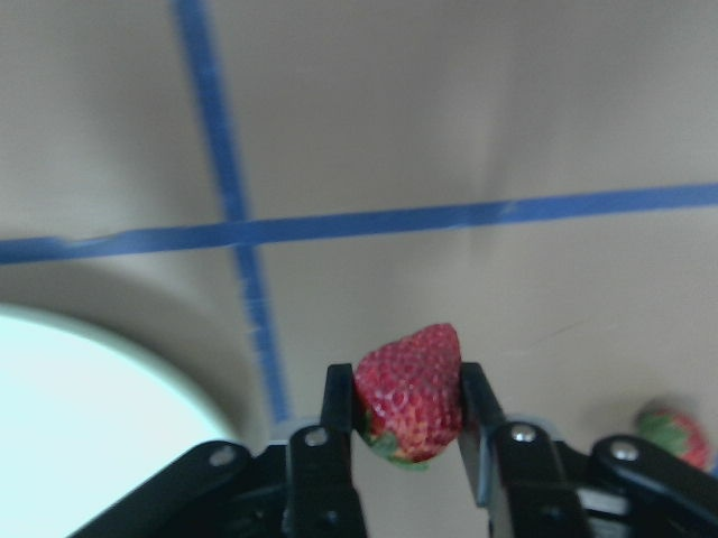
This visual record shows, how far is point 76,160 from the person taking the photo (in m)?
0.170

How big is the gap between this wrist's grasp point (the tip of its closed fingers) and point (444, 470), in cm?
13.4

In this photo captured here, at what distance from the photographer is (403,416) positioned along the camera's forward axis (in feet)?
0.400

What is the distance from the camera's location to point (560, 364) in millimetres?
239

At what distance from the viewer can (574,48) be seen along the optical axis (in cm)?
16.6

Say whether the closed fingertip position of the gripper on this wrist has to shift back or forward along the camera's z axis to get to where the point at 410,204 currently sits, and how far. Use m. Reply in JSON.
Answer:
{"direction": "forward", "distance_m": 0.030}

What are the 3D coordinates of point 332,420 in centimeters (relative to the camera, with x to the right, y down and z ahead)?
(-0.8, 3.5, 12.0)

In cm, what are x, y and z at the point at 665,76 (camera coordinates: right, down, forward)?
(9.9, -6.4, 17.4)

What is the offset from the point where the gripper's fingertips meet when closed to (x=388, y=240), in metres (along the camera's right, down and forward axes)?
(-0.004, -0.049, 0.037)

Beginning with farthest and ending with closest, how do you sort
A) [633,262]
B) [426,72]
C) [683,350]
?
[683,350]
[633,262]
[426,72]

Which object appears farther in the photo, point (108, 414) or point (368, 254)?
point (108, 414)

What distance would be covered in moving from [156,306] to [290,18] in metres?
0.116

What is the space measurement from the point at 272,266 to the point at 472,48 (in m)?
0.102

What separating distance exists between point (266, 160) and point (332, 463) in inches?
4.26

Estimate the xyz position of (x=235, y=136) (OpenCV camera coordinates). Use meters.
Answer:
(-0.043, -0.043, 0.170)

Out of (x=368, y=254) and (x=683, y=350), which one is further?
(x=683, y=350)

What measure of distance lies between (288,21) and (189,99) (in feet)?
0.128

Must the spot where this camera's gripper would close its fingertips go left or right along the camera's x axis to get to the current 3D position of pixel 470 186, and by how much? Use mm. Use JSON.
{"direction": "right", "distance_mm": 25}

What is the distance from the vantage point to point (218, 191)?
0.179 metres

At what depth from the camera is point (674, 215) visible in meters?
0.202

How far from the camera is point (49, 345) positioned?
0.198 meters

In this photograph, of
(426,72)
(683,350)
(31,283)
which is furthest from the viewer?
(683,350)

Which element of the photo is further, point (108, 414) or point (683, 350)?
point (683, 350)

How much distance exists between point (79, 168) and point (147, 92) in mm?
36

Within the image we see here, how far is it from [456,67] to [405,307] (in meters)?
0.094

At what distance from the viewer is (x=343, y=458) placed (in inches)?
4.11

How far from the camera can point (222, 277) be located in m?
0.197
